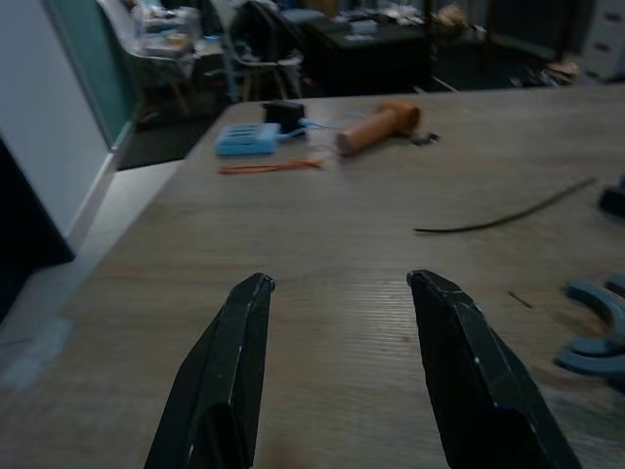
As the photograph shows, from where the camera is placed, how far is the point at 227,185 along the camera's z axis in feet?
1.432

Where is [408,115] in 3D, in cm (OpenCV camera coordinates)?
(11.2, -14.5, 48.4)

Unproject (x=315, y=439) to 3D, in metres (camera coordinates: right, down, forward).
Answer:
(0.000, 0.105, 0.203)

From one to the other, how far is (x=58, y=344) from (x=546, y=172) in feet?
1.466

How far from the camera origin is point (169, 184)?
451mm

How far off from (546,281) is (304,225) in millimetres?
196

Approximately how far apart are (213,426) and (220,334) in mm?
18

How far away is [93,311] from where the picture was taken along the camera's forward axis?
29.6 cm

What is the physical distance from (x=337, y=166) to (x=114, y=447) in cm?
33.1

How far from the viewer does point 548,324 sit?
24.5 centimetres

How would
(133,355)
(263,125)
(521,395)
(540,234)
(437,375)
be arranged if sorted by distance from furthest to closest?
(263,125), (540,234), (133,355), (437,375), (521,395)

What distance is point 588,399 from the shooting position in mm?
204

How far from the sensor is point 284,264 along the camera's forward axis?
31.8 centimetres

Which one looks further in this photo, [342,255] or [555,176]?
[555,176]

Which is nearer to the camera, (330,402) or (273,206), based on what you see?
(330,402)

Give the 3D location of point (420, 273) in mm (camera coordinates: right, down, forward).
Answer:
(29, 11, 113)

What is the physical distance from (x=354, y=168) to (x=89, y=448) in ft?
1.112

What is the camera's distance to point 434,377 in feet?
0.303

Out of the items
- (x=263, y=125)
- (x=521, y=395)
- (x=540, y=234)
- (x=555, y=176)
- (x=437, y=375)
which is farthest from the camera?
(x=263, y=125)

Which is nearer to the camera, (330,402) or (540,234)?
(330,402)

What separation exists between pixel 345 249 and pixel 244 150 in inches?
9.14

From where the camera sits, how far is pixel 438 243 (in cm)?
32.0

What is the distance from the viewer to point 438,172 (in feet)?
1.359
